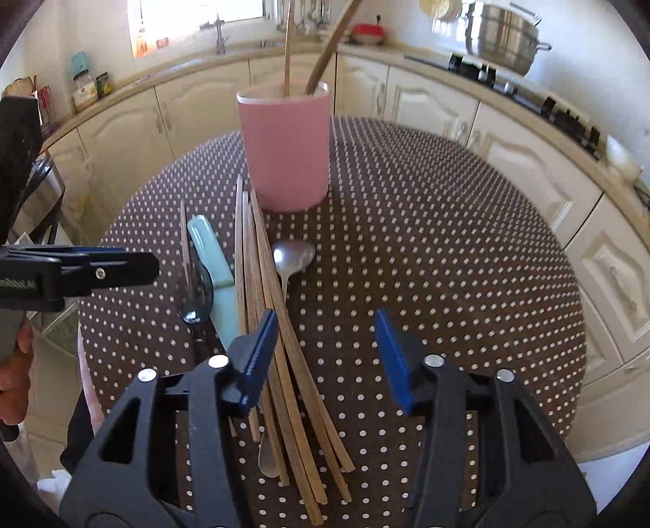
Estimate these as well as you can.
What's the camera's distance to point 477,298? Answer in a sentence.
The distance from the camera to point 477,298 is 179 millimetres.

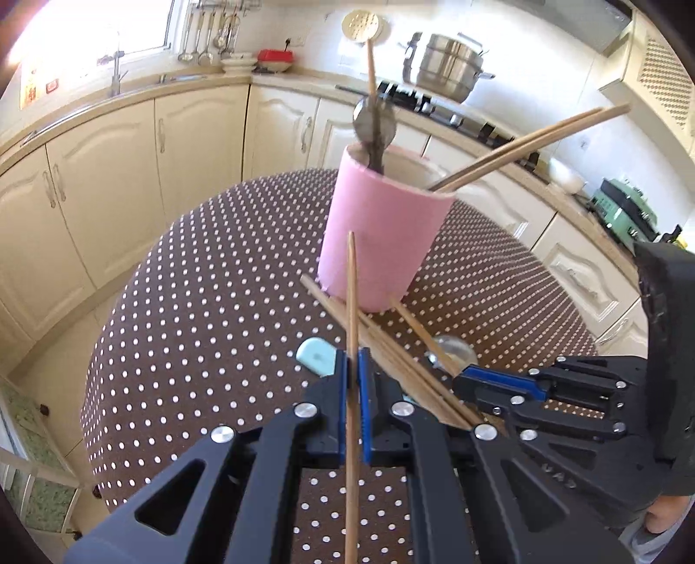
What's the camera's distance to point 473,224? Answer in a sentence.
The distance from the camera to point 473,224 is 384 millimetres.

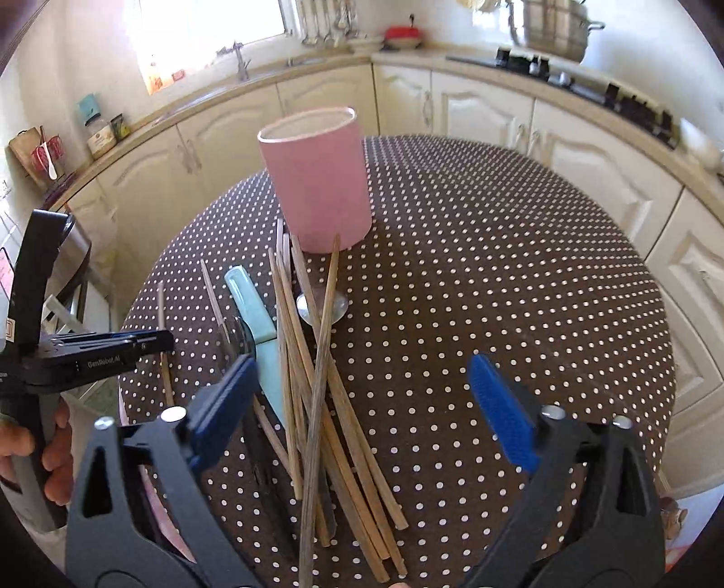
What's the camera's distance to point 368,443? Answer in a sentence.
The distance from the camera to point 368,443 is 145 millimetres.

